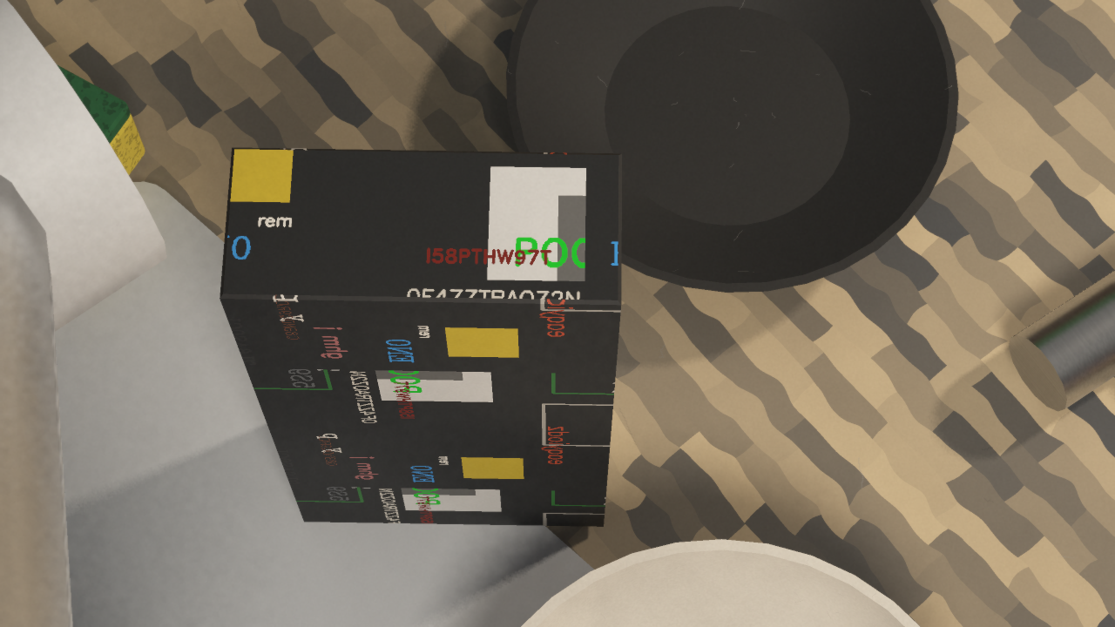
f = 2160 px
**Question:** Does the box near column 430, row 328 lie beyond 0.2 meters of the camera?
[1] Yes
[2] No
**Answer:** 1

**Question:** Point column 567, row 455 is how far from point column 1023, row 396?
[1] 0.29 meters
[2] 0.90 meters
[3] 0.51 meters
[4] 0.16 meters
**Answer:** 4

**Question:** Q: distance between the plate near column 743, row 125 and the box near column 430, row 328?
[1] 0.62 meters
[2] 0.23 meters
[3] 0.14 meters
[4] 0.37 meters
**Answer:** 2

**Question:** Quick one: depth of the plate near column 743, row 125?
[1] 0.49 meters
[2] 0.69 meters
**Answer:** 2

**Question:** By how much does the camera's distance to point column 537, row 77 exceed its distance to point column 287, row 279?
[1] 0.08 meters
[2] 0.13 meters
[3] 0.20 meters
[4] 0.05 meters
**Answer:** 3

